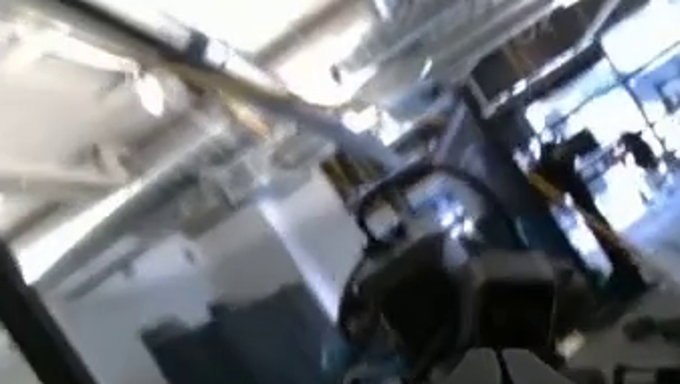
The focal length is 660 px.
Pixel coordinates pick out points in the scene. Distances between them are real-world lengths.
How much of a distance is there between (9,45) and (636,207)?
4.23 metres

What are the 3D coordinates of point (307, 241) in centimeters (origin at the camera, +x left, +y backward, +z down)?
(22.9, -510.7, 38.8)

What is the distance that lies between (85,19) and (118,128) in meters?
2.17

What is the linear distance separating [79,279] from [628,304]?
438.8 cm

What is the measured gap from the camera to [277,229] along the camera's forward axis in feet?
16.66

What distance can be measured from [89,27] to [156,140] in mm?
2370

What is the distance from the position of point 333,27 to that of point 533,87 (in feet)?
5.44

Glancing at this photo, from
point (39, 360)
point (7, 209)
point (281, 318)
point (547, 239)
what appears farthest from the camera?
point (281, 318)

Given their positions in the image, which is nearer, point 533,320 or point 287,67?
point 533,320

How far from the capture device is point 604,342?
1.20 metres

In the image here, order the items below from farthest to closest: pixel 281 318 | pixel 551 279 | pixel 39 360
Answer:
pixel 281 318
pixel 39 360
pixel 551 279

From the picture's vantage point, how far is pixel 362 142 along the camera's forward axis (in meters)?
4.88

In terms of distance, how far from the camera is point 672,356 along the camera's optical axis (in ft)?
3.09

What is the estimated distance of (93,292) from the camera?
4.91 m

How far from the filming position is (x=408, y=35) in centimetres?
494.0

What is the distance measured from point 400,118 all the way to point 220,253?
1.73 m

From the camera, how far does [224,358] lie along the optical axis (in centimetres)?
459.4

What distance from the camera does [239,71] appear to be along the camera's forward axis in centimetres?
381.5

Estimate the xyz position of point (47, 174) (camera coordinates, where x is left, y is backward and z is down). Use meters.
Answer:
(1.761, -4.351, -0.086)

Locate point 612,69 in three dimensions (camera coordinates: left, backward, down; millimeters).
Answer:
(-2140, -5004, -965)

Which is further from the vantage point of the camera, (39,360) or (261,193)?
(261,193)

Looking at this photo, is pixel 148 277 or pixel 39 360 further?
pixel 148 277

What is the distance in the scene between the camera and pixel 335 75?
489.3 centimetres
